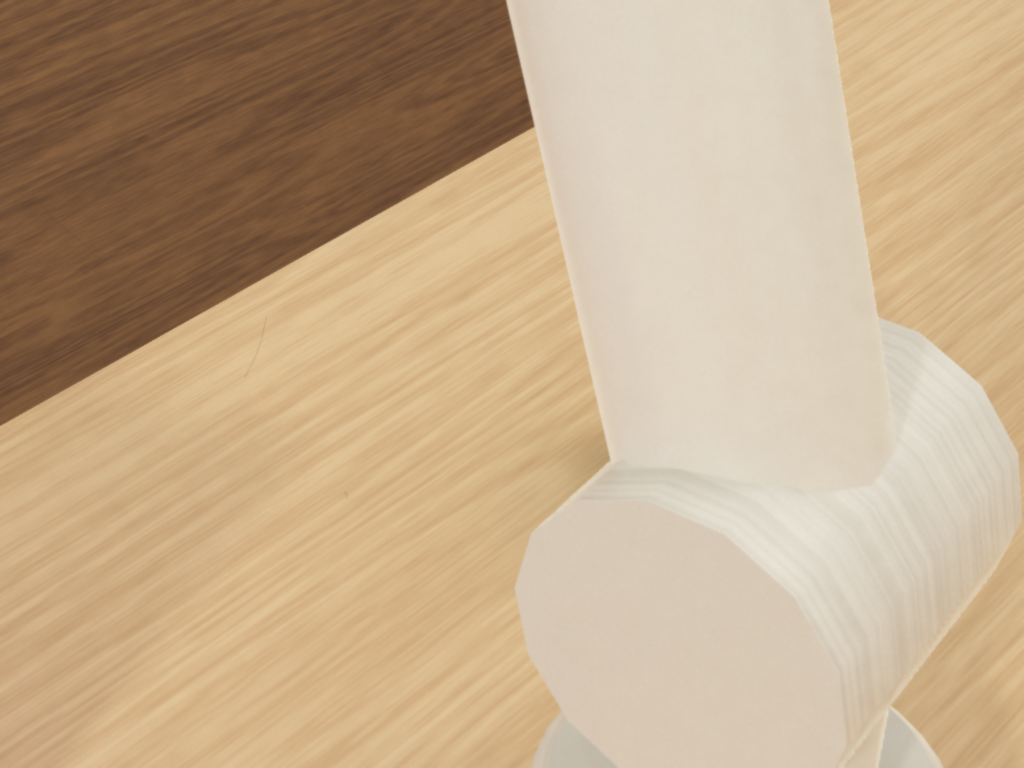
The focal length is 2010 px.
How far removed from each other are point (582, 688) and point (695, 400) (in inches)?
2.76

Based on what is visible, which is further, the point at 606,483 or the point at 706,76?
the point at 606,483

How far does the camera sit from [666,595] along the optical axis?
0.367m

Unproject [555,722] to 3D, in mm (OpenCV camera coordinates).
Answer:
(10, 77, 458)

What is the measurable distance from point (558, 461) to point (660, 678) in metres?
0.212

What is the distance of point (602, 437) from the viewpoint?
0.599 m

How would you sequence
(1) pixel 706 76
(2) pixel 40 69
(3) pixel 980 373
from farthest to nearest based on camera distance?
1. (2) pixel 40 69
2. (3) pixel 980 373
3. (1) pixel 706 76

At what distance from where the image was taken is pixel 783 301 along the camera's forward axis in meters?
0.349

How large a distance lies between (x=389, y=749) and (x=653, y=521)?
15.9cm

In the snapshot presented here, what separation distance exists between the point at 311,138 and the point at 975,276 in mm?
484

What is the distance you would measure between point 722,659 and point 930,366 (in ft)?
0.251

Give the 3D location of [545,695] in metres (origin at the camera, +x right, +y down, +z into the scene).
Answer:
(0.009, 0.079, 0.511)

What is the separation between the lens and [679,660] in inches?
14.72

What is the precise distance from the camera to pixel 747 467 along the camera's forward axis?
361 mm

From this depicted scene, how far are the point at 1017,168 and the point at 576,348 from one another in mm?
204

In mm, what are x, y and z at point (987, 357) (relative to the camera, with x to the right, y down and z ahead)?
(151, -8, 637)

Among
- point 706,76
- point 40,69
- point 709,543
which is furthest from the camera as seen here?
point 40,69

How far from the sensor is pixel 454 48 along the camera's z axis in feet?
3.731

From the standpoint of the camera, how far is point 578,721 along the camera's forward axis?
0.400 metres

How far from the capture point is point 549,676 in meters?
0.399

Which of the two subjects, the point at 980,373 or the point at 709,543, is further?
the point at 980,373

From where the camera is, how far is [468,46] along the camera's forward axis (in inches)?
45.14
